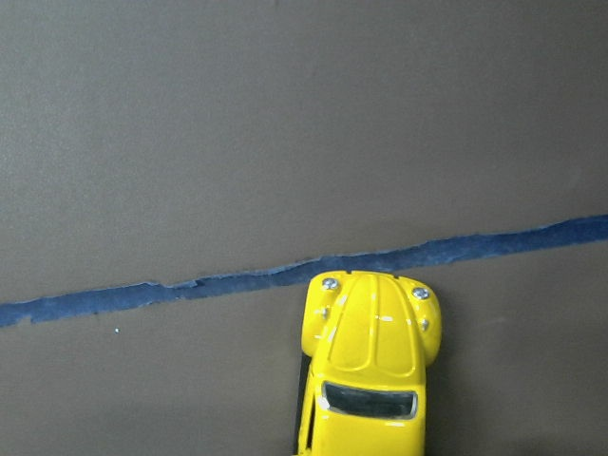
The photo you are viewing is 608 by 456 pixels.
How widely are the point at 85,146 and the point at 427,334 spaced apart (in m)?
0.145

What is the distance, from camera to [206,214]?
0.558 feet

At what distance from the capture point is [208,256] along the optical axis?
0.559 ft

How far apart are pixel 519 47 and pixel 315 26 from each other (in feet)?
0.251

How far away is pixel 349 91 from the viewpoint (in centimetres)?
16.7

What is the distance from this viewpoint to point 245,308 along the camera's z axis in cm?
17.1

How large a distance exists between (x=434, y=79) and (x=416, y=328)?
0.092 meters

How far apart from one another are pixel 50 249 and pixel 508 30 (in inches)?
7.63

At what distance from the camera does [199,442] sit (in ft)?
0.566

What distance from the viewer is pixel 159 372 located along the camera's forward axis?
0.172 meters

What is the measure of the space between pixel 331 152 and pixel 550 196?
84mm

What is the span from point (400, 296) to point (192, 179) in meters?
0.089

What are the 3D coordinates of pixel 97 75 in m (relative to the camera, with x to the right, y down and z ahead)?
(-0.080, -0.060, 0.170)

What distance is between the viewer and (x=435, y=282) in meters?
0.168

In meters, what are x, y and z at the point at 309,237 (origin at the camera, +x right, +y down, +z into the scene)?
(0.002, 0.003, 0.169)

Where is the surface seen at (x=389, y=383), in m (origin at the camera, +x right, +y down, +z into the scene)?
(0.026, 0.047, 0.135)

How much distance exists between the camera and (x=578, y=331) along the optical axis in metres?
0.166

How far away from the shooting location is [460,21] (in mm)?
165
